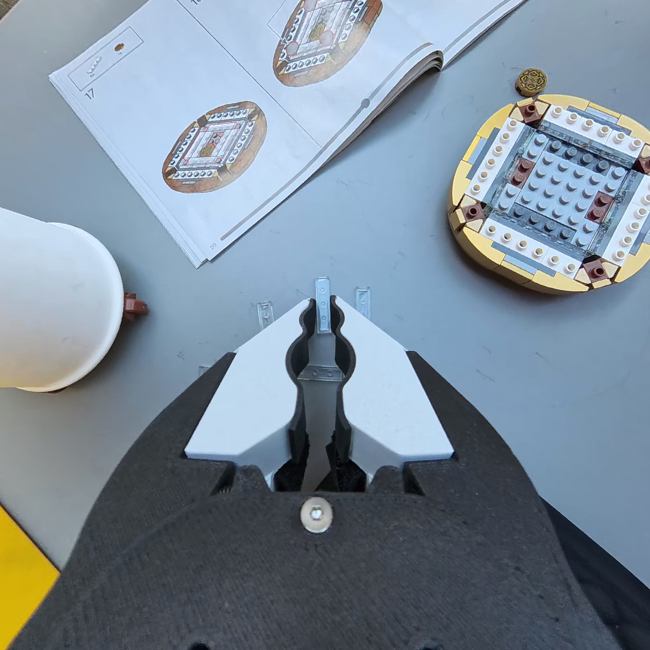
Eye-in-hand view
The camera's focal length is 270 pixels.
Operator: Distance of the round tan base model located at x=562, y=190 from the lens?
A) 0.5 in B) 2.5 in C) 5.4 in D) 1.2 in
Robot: C
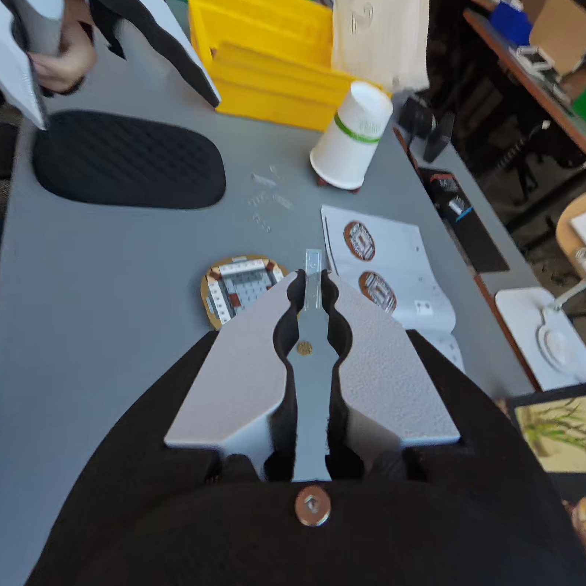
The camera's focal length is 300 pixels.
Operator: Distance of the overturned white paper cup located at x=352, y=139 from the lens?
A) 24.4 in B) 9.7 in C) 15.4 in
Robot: C
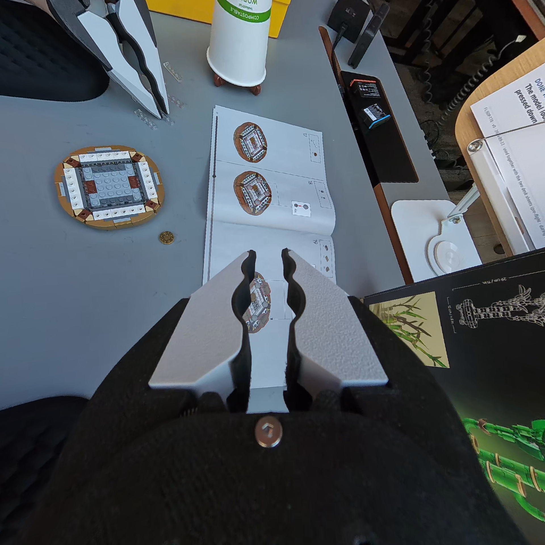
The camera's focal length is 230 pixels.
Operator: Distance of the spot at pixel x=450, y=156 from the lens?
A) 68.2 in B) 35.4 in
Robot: A
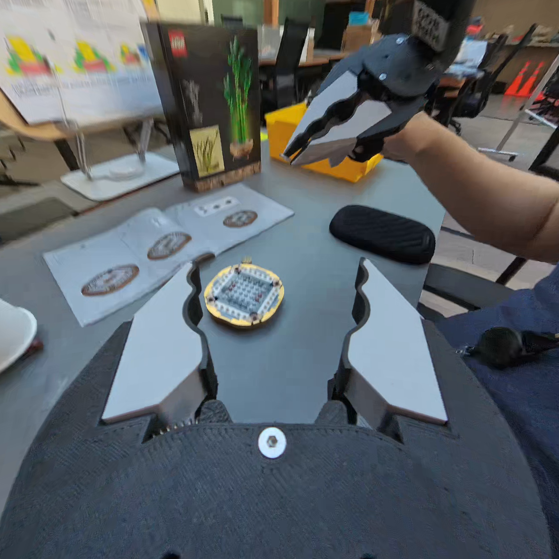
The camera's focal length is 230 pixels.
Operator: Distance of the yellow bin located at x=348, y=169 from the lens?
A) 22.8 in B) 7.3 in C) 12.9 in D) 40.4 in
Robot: A
